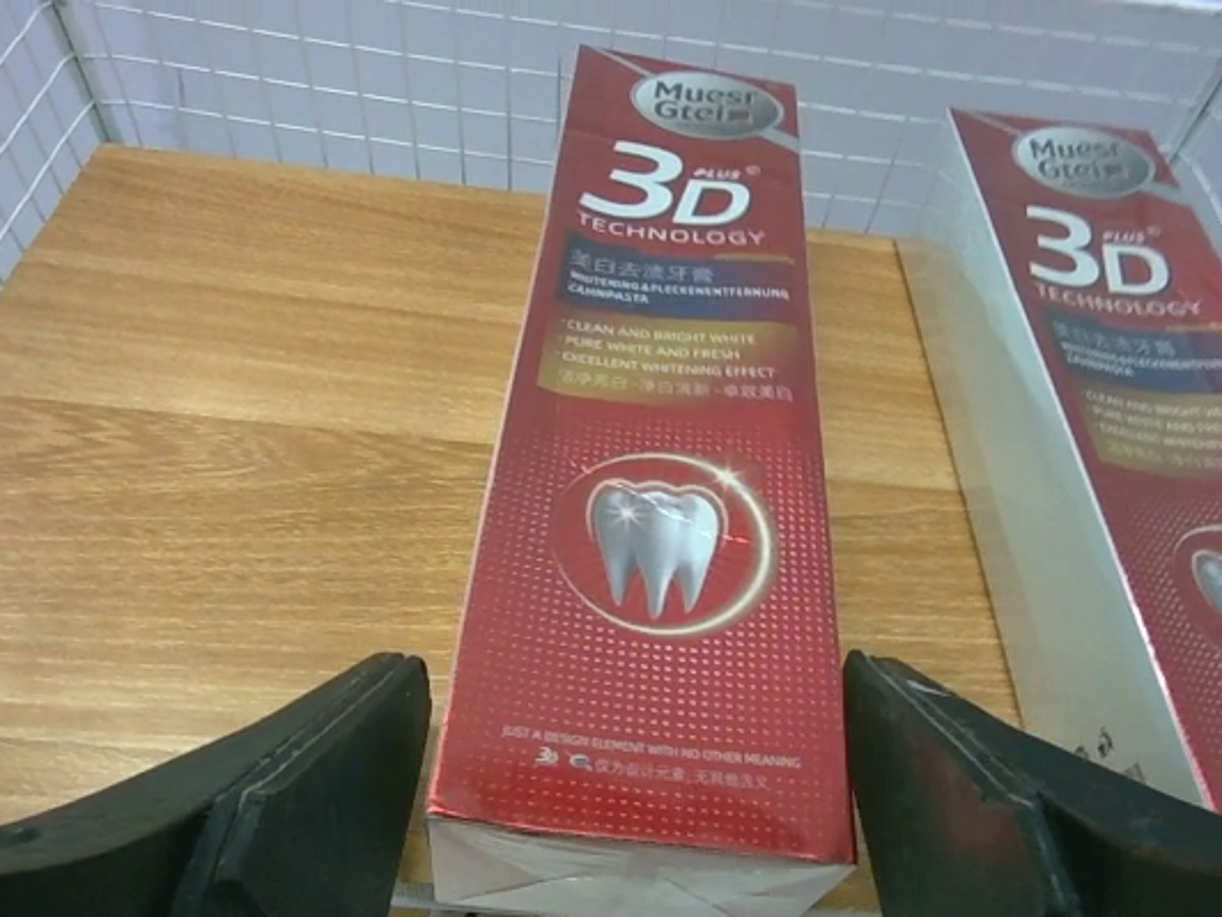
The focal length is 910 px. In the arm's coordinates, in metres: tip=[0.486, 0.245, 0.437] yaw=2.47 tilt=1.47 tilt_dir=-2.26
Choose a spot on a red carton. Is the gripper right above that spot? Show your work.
Red carton: at (644, 748)
Where the gripper would land: (618, 662)
Offset right in the image ≈ 0.002 m
Offset up in the image ≈ -0.023 m
Image right, in the arm's axes = (cos(yaw), sin(yaw)) = (cos(2.47), sin(2.47)) = (-0.783, 0.622)
Image up, in the arm's axes = (-sin(yaw), cos(yaw)) = (-0.622, -0.783)
Move = offset right × image right + offset up × image up = 0.002 × (-0.783, 0.622) + (-0.023) × (-0.622, -0.783) = (0.013, 0.019) m
Target = tip + move = (0.486, 0.245) + (0.013, 0.019) = (0.499, 0.264) m
Length of the move = √(0.013² + 0.019²) = 0.023 m
Lined up (within 0.02 m)? 0.023 ≥ 0.02, so no
